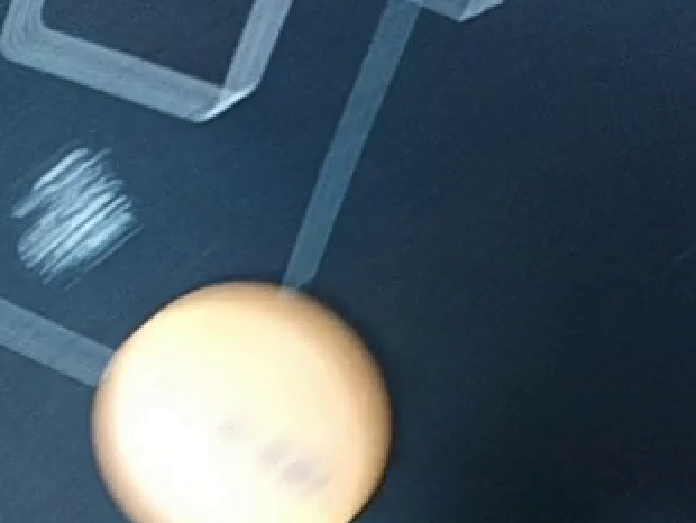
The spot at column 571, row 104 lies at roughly 4.5 in from the camera.
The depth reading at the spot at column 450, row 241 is 4.7 in.
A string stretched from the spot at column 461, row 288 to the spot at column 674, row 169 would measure 1.5 in.
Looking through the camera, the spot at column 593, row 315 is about 4.6 in away.
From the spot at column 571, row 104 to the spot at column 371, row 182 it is 1.3 in.
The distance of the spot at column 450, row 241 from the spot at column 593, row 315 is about 1.0 in.
